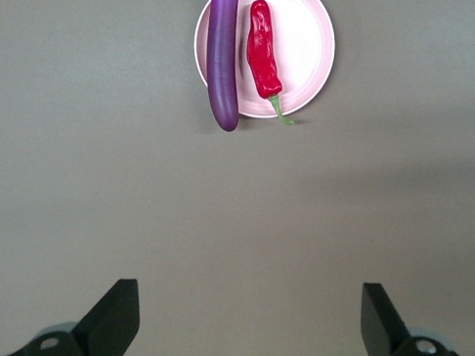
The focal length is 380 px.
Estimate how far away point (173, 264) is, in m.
0.626
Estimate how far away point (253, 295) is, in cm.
63.4
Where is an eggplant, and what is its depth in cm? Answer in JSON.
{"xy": [222, 51], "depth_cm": 50.0}
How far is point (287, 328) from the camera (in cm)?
64.4
